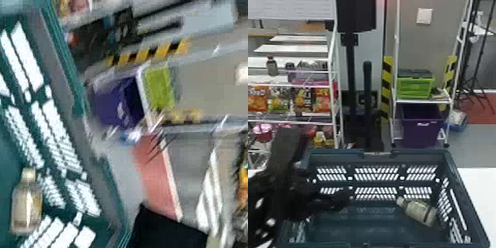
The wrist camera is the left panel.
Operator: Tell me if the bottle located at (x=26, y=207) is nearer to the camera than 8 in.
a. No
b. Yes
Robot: a.
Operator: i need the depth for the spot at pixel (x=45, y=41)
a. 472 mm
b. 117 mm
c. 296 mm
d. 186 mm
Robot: c.
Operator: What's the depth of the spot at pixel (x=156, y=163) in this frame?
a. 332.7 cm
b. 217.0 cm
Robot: a.
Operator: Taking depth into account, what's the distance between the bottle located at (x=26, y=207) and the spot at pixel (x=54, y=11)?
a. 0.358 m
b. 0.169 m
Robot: a.
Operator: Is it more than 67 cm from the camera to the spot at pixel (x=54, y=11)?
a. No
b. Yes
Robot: a.
